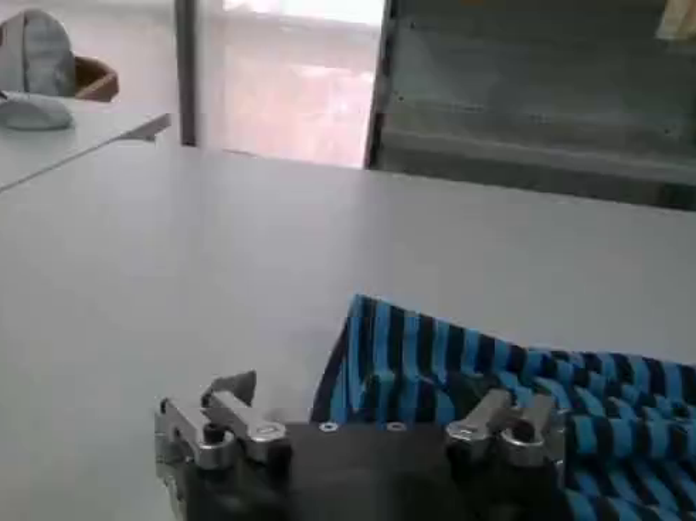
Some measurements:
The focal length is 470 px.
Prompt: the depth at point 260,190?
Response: 49.6 cm

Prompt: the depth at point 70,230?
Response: 37.0 cm

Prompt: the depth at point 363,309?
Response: 28.1 cm

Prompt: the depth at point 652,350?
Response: 31.7 cm

